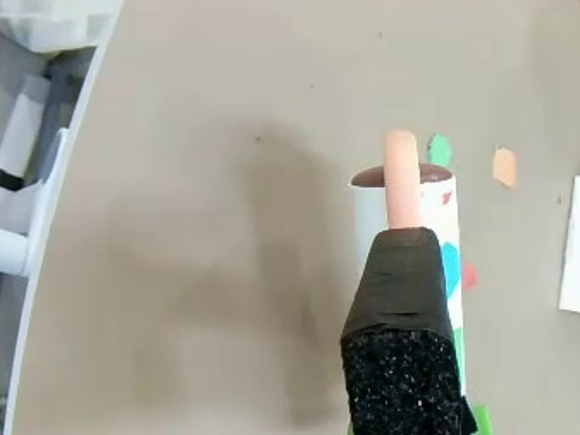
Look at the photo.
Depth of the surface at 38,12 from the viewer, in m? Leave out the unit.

0.963

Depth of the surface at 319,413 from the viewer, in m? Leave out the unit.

0.287

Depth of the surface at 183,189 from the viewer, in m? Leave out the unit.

0.251

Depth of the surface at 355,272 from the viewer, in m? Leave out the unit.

0.303

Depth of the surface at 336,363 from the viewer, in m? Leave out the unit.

0.294

